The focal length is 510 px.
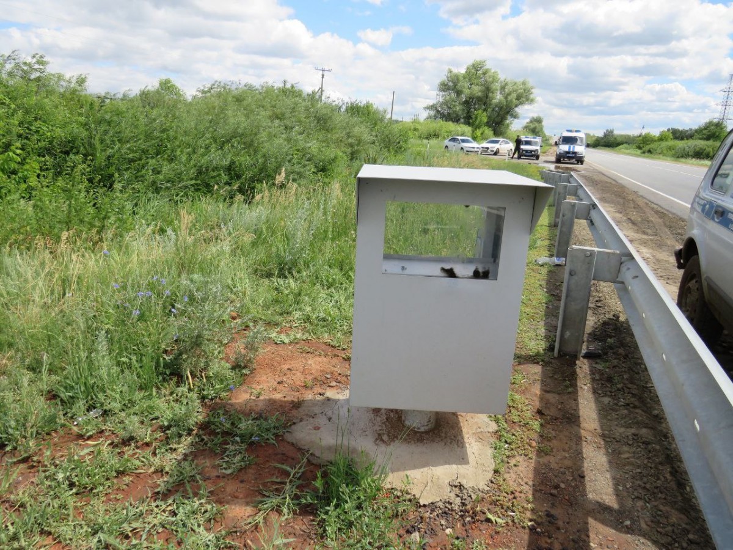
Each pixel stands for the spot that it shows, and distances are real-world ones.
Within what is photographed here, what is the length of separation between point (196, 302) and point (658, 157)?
60.8 meters

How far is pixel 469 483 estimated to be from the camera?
2.69 metres

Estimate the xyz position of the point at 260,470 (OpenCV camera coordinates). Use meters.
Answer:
(-0.56, 1.03, 2.69)

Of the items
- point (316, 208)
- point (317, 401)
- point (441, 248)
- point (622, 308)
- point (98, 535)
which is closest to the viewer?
point (98, 535)

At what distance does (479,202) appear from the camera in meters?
2.54

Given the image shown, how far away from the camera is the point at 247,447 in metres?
2.88

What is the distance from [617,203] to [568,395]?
1303 cm

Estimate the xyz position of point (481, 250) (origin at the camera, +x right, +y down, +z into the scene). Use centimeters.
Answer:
(64, -14, 286)

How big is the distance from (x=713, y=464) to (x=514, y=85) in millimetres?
76373

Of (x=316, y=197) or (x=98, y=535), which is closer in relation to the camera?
(x=98, y=535)

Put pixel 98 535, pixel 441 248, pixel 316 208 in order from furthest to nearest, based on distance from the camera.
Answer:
pixel 316 208
pixel 441 248
pixel 98 535

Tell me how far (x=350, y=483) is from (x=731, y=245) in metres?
3.20

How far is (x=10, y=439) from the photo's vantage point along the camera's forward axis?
2744mm

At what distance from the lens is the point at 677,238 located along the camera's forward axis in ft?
32.1

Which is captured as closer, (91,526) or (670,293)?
(91,526)

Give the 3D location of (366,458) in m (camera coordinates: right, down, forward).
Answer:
(0.00, 0.98, 2.74)

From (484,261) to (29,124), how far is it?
8813mm

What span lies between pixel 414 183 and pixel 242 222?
4.67 m

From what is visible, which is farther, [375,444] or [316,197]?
[316,197]

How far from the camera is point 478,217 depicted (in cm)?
283

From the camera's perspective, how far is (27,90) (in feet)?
28.8

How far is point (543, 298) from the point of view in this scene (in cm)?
558

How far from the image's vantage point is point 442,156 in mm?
18469
